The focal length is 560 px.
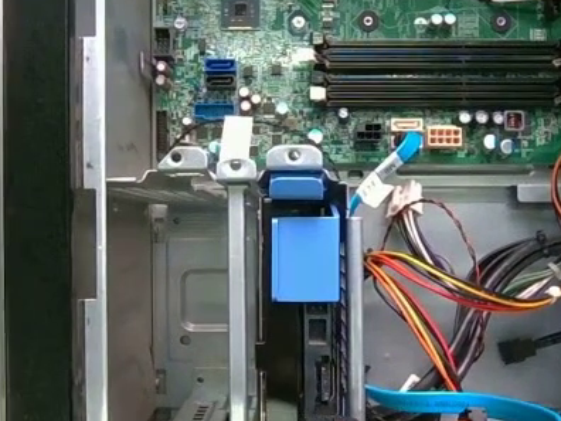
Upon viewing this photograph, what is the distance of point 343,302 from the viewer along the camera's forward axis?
18.2 cm

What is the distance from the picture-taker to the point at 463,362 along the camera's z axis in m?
0.258

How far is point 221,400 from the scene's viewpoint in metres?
0.317

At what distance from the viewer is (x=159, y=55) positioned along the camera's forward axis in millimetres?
307

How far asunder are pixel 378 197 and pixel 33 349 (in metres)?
0.160

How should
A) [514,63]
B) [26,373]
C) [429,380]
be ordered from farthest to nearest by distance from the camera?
[514,63] > [429,380] > [26,373]

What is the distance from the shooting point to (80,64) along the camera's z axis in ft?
0.543

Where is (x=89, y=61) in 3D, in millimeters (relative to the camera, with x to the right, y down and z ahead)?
(-56, -43, 166)

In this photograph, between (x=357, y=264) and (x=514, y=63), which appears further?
(x=514, y=63)

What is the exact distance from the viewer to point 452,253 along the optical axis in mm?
323

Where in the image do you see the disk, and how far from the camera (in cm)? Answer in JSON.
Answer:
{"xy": [306, 304], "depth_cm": 17.7}

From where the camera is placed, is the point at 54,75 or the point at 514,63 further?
the point at 514,63

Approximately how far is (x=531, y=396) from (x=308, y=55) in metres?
0.236

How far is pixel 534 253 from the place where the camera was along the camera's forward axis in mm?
276

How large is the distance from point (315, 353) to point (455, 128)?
0.580 feet

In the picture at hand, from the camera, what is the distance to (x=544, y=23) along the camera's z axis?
0.316 meters

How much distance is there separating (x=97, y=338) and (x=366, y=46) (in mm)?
220

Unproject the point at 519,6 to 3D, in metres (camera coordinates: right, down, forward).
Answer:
(0.136, -0.116, 0.316)
